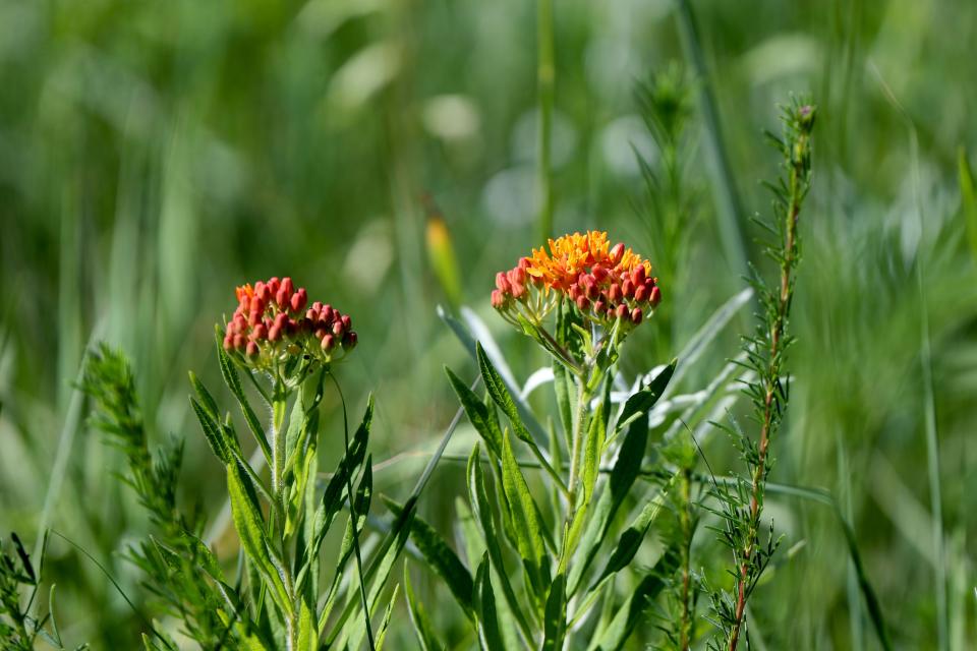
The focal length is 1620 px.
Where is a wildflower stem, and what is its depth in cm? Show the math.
Pixel: (577, 445)
Edge pixels: (568, 524), (588, 373)
Size in the image = √((588 - 568)² + (524 - 373)²) = 152 px
Physical size ≈ 4.5 cm
Depth = focal length · physical size / size in the image = 1620 · 4.5 / 152 = 48.0 cm
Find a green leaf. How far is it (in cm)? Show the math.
Pixel: (618, 480)
Edge pixels: (571, 594), (673, 364)
Size in the image = √((673 - 571)² + (594 - 364)²) = 252 px
Physical size ≈ 7.6 cm
Depth = focal length · physical size / size in the image = 1620 · 7.6 / 252 = 48.9 cm
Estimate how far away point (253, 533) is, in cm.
46.7
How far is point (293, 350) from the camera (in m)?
0.482
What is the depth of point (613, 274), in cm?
48.9
